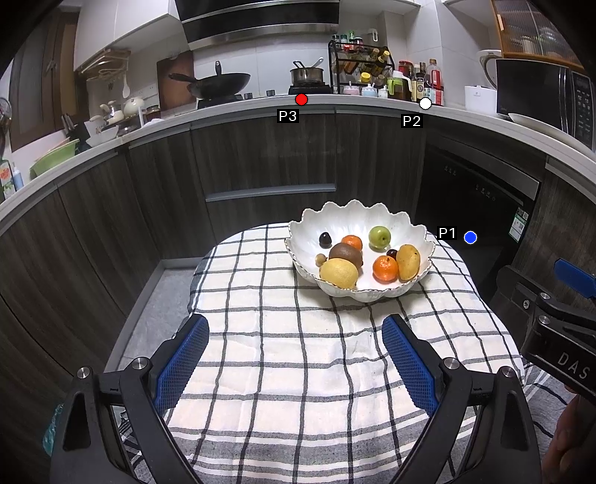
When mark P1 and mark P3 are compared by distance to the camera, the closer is mark P1.
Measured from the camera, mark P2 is 76 centimeters away.
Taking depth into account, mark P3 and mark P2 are 60 centimeters apart.
